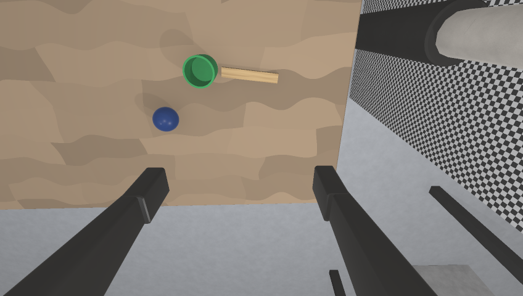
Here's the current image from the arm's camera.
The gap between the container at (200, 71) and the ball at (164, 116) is 0.064 m.
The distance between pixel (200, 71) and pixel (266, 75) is 0.106 m.
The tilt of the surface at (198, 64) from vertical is 90°.
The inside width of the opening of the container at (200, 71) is 0.042 m.
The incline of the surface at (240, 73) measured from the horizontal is 0°.
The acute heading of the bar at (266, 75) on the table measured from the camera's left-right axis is 6°.
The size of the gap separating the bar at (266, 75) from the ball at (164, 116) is 0.100 m.
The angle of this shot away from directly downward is 28°.
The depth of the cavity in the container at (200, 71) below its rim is 0.032 m.
